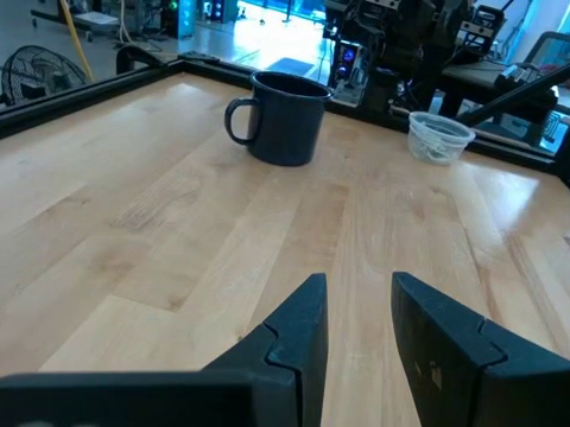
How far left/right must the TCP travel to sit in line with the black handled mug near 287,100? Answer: Should be 4.9 cm to the left.
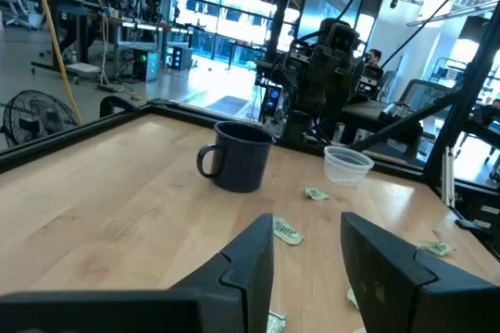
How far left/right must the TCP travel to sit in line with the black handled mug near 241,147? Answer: Should be 6.7 cm to the left.
